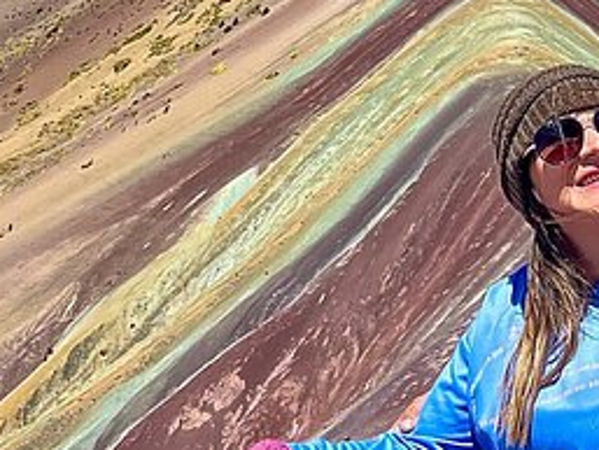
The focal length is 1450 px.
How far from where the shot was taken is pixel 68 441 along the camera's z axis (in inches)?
456

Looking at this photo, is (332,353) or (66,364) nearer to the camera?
(332,353)

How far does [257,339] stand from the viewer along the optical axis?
11570mm

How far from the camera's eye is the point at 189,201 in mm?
14998

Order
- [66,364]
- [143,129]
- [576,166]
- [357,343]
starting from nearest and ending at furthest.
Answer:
[576,166], [357,343], [66,364], [143,129]

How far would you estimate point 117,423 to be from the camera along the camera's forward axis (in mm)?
11484

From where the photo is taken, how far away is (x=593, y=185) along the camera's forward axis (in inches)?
117

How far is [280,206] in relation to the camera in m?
13.9

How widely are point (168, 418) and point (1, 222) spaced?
678 centimetres

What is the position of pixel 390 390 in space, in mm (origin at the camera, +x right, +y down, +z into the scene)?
(629, 1147, 10039)

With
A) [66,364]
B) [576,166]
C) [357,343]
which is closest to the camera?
[576,166]

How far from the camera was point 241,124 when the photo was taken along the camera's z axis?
1636 cm

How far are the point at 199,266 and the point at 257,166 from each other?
174cm

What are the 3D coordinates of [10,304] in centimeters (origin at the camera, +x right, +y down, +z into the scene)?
(-290, 80, 1499)

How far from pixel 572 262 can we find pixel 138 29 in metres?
21.8

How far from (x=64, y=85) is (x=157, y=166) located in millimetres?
7759

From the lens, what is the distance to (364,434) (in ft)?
30.4

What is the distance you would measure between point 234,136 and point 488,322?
13.1 metres

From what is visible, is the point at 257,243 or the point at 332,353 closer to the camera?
the point at 332,353

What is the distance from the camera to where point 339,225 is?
1273cm

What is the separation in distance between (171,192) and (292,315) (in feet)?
13.5

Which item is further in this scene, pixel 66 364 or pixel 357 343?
pixel 66 364

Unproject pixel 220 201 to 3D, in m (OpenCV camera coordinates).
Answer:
(-0.78, -0.23, 14.66)
